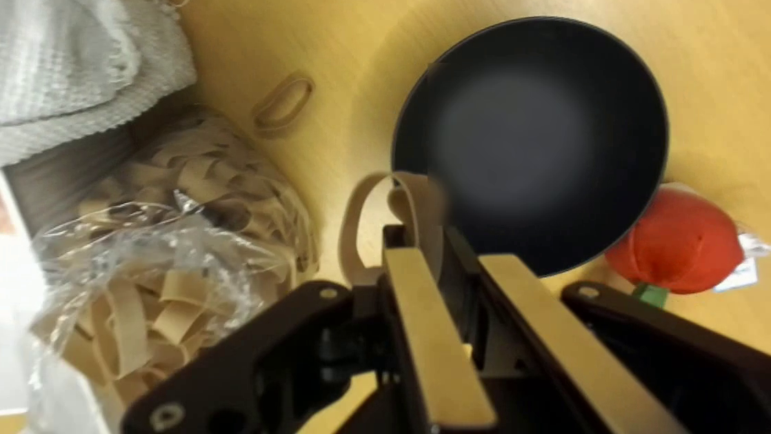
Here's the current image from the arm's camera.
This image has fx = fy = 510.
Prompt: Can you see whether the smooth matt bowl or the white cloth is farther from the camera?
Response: smooth matt bowl

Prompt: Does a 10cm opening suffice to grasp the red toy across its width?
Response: Yes

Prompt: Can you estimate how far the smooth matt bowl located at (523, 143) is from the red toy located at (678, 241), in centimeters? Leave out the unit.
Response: 11.9

